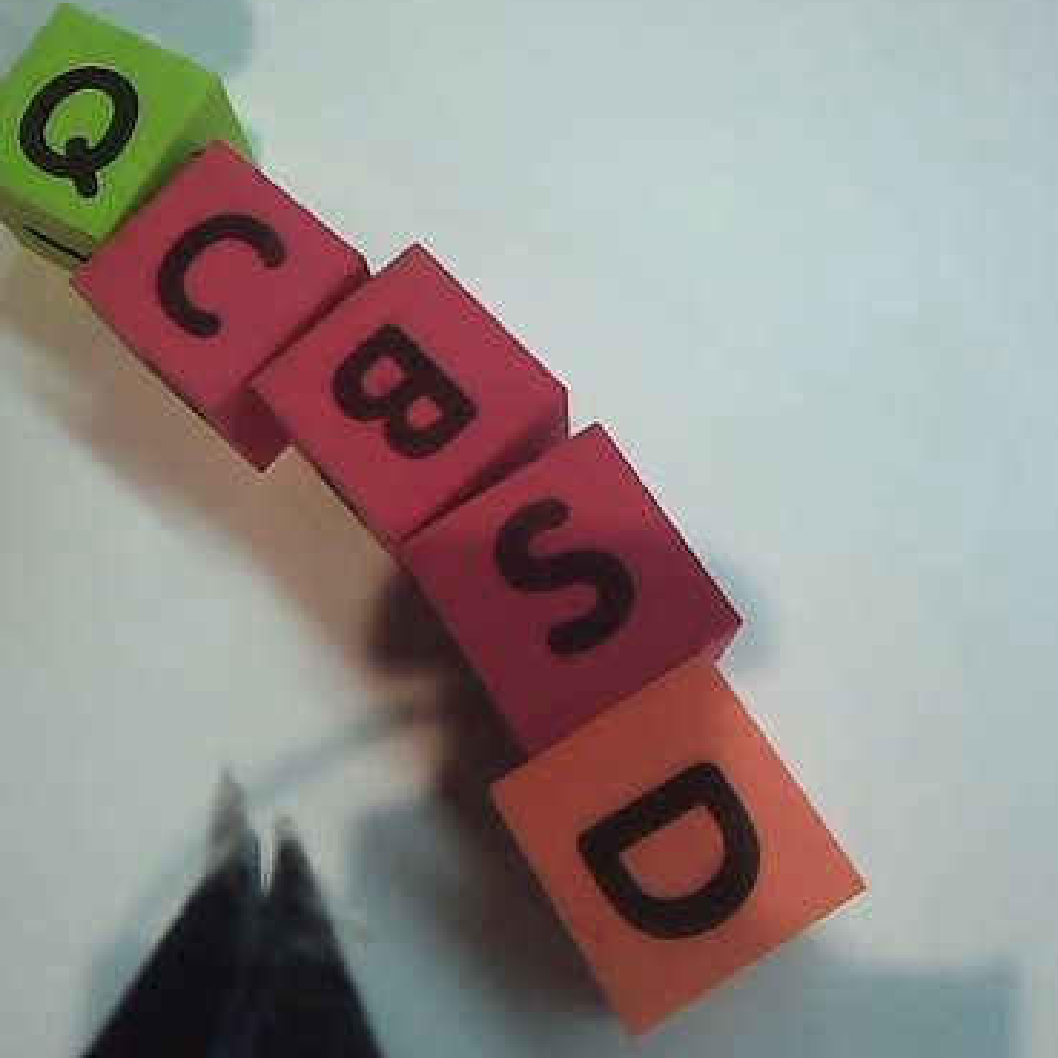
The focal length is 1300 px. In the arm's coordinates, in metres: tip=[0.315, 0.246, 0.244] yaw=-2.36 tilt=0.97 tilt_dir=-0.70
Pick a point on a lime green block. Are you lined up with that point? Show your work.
Lime green block: pixel (96, 113)
Spot straight below the gripper: (477, 926)
Offset right in the image: about -0.088 m
Offset up in the image: about 0.182 m
Image right, in the arm's axes = (cos(yaw), sin(yaw)) = (cos(-2.36), sin(-2.36)) = (-0.710, -0.704)
Image up, in the arm's axes = (-sin(yaw), cos(yaw)) = (0.704, -0.710)
Move = offset right * image right + offset up * image up = -0.088 * (-0.710, -0.704) + 0.182 * (0.704, -0.710) = (0.191, -0.067) m
Goal = tip + move = (0.315, 0.246) + (0.191, -0.067) = (0.506, 0.179) m
Distance to move = sqrt(0.191^2 + (-0.067)^2) = 0.202 m
Lined up (within 0.02 m)? 0.202 >= 0.02, so no
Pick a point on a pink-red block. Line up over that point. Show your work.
Pink-red block: pixel (216, 270)
Spot straight below the gripper: (477, 926)
Offset right in the image: about -0.055 m
Offset up in the image: about 0.138 m
Image right, in the arm's axes = (cos(yaw), sin(yaw)) = (cos(-2.36), sin(-2.36)) = (-0.710, -0.704)
Image up, in the arm's axes = (-sin(yaw), cos(yaw)) = (0.704, -0.710)
Move = offset right * image right + offset up * image up = -0.055 * (-0.710, -0.704) + 0.138 * (0.704, -0.710) = (0.136, -0.059) m
Goal = tip + move = (0.315, 0.246) + (0.136, -0.059) = (0.451, 0.187) m
Distance to move = sqrt(0.136^2 + (-0.059)^2) = 0.148 m
Already lined up (within 0.02 m)? 0.148 >= 0.02, so no
